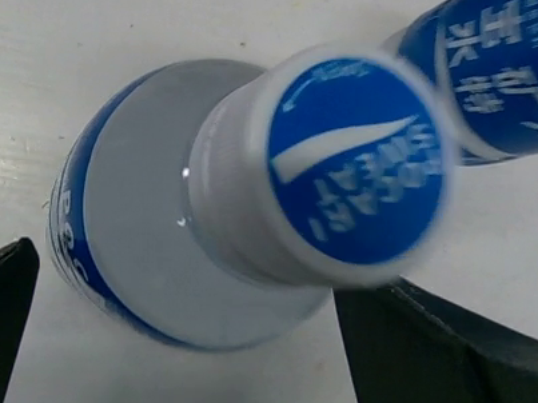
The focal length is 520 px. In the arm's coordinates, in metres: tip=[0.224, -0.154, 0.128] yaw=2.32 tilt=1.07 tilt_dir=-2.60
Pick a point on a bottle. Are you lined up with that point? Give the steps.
Bottle: at (523, 55)
Spot straight below the gripper: (182, 257)
Offset right in the picture ≈ 0.088 m
Offset up in the picture ≈ 0.058 m
Picture right, in the arm's axes = (cos(yaw), sin(yaw)) = (cos(2.32), sin(2.32)) = (-0.681, 0.732)
Picture up, in the arm's axes = (-sin(yaw), cos(yaw)) = (-0.732, -0.681)
Move = offset right · picture right + offset up · picture up = 0.088 · (-0.681, 0.732) + 0.058 · (-0.732, -0.681) = (-0.102, 0.025) m
New position = tip + move = (0.224, -0.154) + (-0.102, 0.025) = (0.122, -0.129) m
Length of the move = √((-0.102)² + 0.025²) = 0.105 m
Lined up (within 0.02 m)? 0.105 ≥ 0.02, so no
